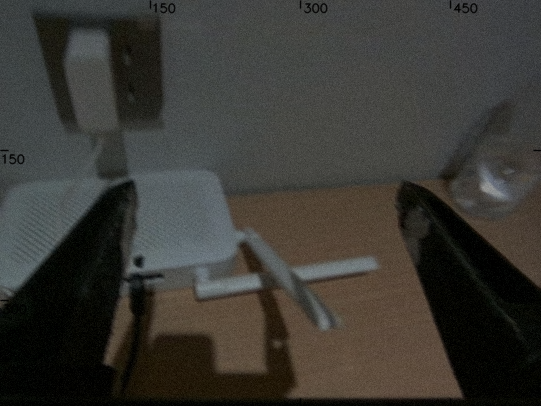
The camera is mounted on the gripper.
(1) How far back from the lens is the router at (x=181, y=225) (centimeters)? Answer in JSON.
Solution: {"result_cm": 32}
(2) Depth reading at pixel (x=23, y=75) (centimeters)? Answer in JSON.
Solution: {"result_cm": 26}
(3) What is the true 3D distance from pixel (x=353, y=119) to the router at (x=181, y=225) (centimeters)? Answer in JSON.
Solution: {"result_cm": 22}
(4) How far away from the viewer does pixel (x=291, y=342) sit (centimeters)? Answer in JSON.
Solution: {"result_cm": 30}
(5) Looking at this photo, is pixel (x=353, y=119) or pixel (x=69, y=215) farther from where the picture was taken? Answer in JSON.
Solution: {"result": "pixel (x=353, y=119)"}
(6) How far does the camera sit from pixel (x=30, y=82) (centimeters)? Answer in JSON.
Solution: {"result_cm": 26}
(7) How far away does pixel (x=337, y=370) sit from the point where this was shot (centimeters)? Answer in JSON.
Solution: {"result_cm": 28}
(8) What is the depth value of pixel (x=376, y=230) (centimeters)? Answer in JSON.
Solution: {"result_cm": 40}
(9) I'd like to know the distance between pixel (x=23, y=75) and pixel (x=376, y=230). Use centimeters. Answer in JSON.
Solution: {"result_cm": 35}
